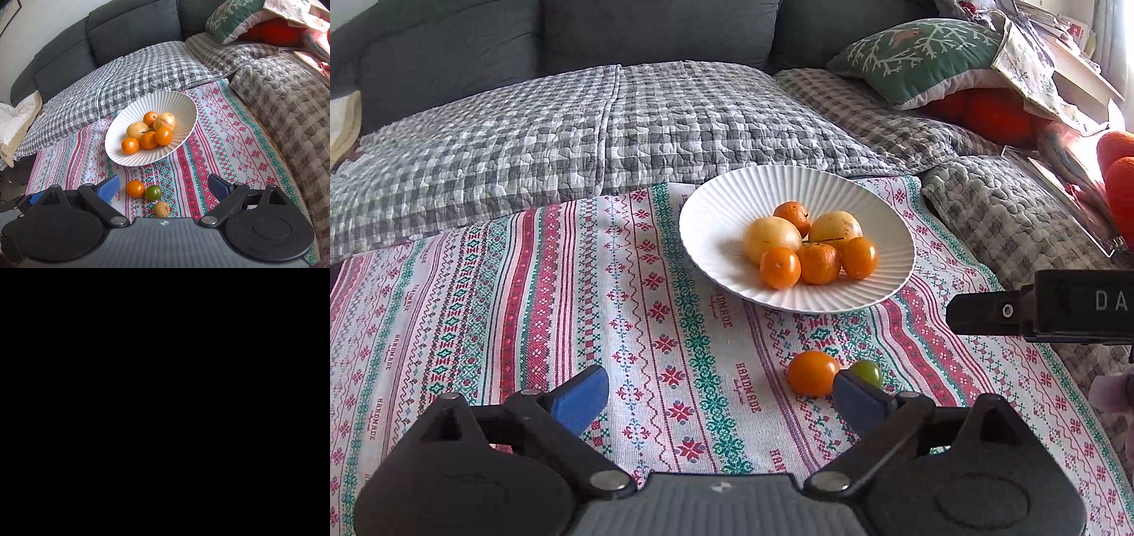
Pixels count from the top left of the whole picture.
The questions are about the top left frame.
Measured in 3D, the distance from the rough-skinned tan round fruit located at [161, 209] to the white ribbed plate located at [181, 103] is 8.8in.
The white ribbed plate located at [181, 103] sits 13.1in from the camera.
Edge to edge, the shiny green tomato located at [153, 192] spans 1.1in.
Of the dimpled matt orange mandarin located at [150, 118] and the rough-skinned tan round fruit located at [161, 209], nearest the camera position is the rough-skinned tan round fruit.
